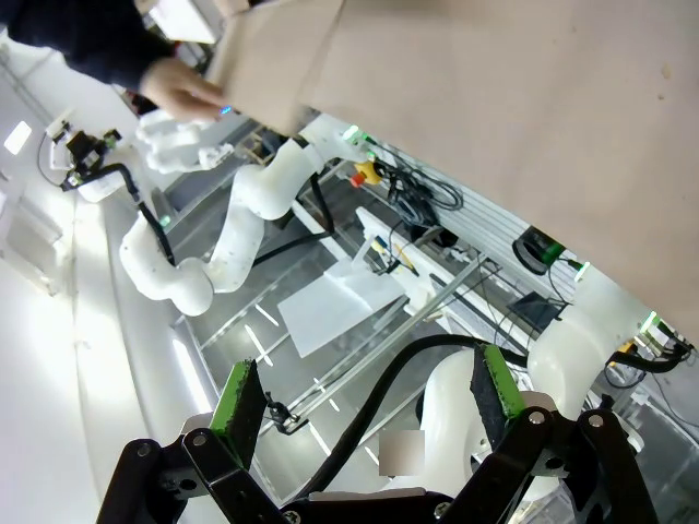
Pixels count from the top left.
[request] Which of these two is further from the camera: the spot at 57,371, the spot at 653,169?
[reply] spot at 57,371
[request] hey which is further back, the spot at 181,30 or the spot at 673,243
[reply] spot at 181,30
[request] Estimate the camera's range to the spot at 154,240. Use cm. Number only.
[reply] 87
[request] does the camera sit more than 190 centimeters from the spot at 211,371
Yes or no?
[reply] Yes.
